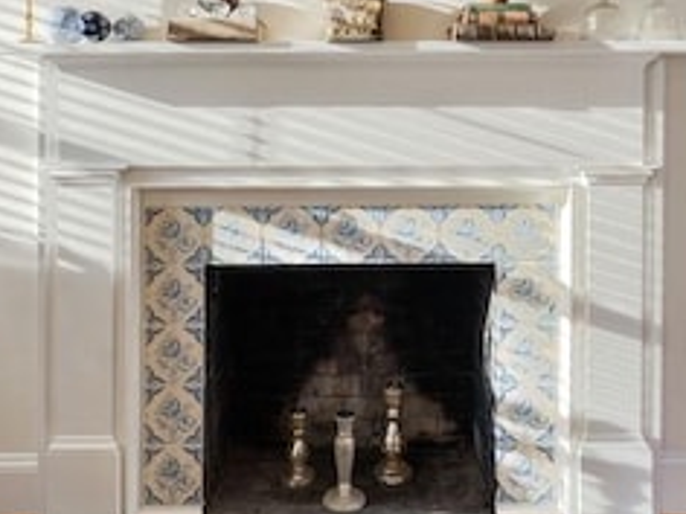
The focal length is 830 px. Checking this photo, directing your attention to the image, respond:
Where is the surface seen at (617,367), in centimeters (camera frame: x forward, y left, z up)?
(235, -75, -28)

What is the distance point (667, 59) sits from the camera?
2.22m

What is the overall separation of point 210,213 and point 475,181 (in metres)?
0.73

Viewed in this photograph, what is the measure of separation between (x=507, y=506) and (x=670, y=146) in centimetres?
109

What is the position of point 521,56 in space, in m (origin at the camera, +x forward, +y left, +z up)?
(2.18, -0.48, 0.54)

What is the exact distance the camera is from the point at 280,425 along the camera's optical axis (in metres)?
2.73

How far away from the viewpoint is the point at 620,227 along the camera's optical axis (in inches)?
90.1

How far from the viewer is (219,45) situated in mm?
2131

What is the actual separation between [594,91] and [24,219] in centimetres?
159

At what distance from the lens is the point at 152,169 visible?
226cm

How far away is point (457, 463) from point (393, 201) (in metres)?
0.89

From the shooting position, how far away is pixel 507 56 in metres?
2.17

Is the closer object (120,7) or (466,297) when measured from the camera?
(120,7)

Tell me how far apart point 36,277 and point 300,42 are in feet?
3.18

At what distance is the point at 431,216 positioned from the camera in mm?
2314

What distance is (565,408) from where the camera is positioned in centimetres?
239

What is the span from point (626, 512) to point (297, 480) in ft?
3.00

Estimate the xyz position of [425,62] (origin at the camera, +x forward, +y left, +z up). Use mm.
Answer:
(2192, -223, 531)

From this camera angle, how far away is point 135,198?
7.50 feet
